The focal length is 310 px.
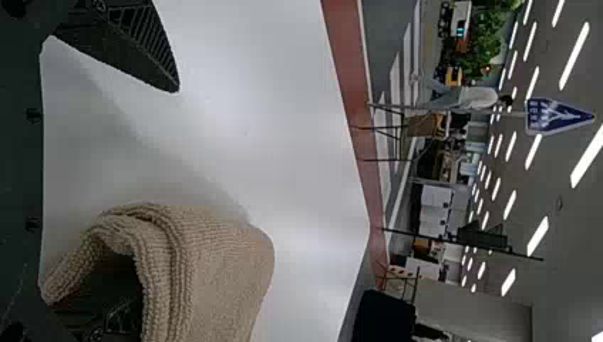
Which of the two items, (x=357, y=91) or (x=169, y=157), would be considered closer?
(x=169, y=157)

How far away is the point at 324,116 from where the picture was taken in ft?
1.436

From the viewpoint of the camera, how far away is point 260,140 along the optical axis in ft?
1.003

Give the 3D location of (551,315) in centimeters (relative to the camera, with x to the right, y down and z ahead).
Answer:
(360.8, 211.0, 441.5)

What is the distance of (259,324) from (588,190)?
5.381m

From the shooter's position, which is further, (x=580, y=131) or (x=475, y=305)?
(x=475, y=305)

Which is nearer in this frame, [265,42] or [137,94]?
[137,94]

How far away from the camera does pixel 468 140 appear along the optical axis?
871.2cm

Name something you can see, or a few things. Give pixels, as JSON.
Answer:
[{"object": "towel", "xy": [219, 278]}]

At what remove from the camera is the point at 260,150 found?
1.011ft

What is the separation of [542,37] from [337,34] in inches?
255.39

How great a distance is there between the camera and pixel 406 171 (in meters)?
6.532

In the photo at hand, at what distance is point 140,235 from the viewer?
15.8 centimetres

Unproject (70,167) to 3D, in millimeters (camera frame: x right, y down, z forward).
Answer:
(-118, -1, 156)

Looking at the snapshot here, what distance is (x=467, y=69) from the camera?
8556mm

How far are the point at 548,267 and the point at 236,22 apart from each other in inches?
242.90

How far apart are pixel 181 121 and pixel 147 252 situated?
9.7 centimetres

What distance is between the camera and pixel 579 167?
440.2 centimetres
